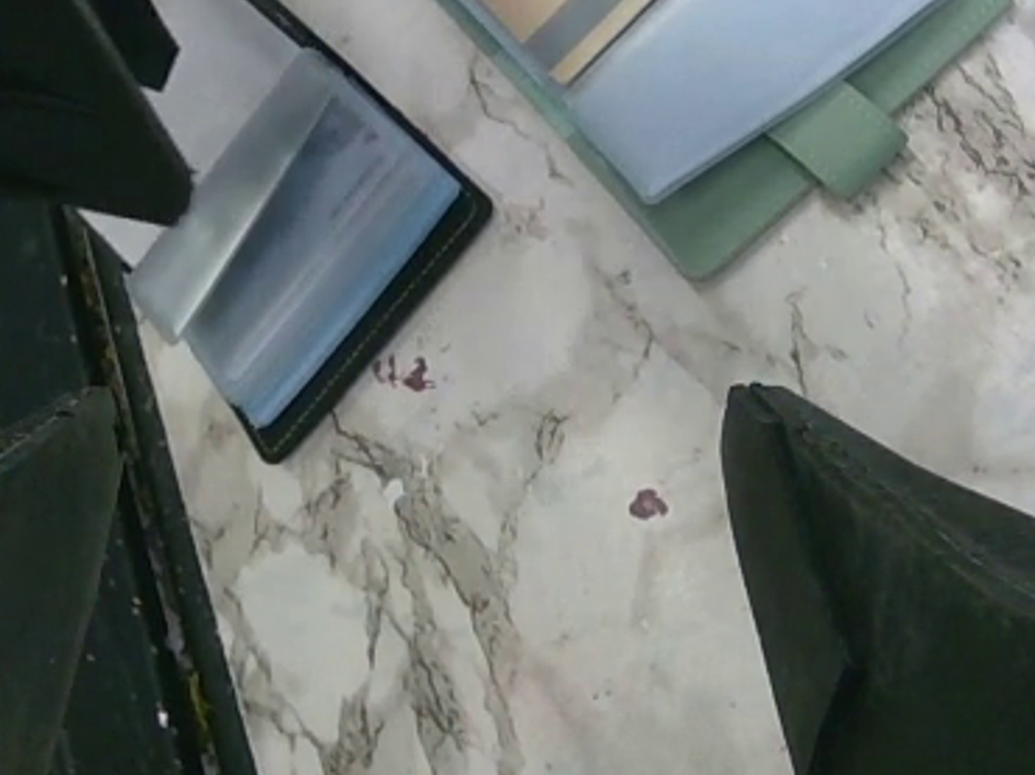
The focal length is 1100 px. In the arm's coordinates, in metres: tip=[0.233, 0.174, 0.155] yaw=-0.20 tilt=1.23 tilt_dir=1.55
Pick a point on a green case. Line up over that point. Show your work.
Green case: at (840, 138)
Spot straight below the gripper: (713, 512)
Offset right in the image ~ 0.043 m
Offset up in the image ~ 0.084 m
Image right, in the arm's axes = (cos(yaw), sin(yaw)) = (cos(-0.20), sin(-0.20)) = (0.980, -0.199)
Image up, in the arm's axes = (-sin(yaw), cos(yaw)) = (0.199, 0.980)
Move = offset right * image right + offset up * image up = 0.043 * (0.980, -0.199) + 0.084 * (0.199, 0.980) = (0.059, 0.074) m
Target = tip + move = (0.233, 0.174) + (0.059, 0.074) = (0.292, 0.248) m
Distance to move = sqrt(0.059**2 + 0.074**2) = 0.095 m
Already lined up (within 0.02 m)? 0.095 >= 0.02, so no
